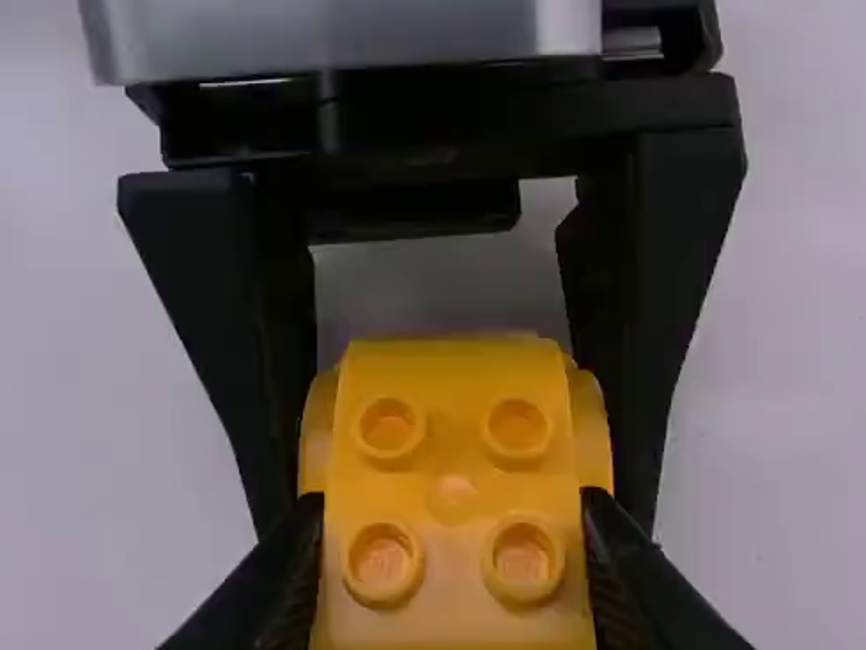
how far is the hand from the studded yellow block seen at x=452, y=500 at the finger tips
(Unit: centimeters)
0.6 centimeters
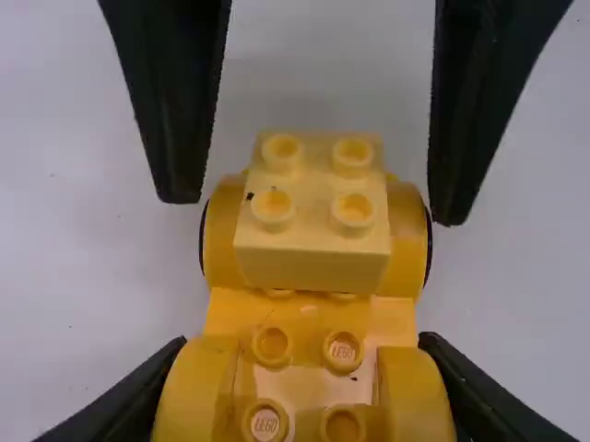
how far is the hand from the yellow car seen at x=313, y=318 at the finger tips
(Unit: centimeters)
1.6 centimeters
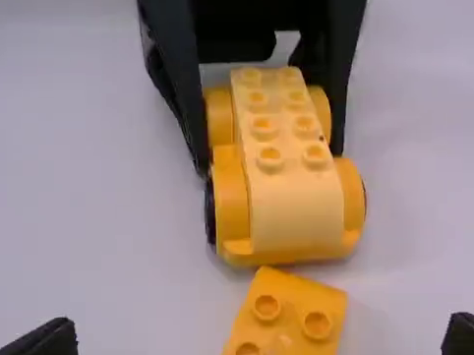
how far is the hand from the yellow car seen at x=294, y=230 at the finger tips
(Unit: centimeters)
4.9 centimeters
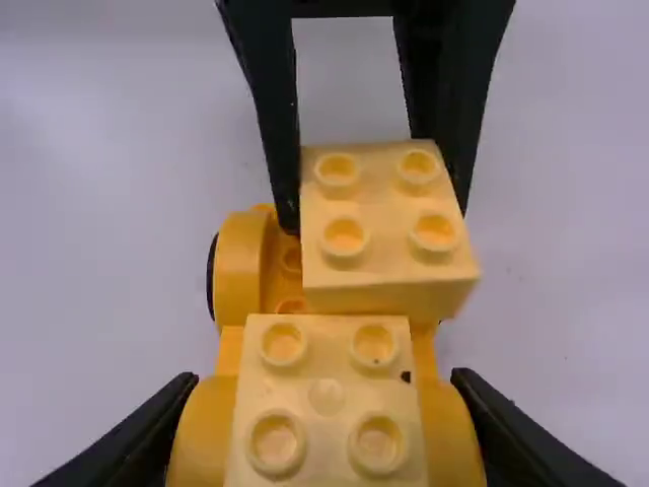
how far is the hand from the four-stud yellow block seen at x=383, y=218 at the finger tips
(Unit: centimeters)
4.4 centimeters
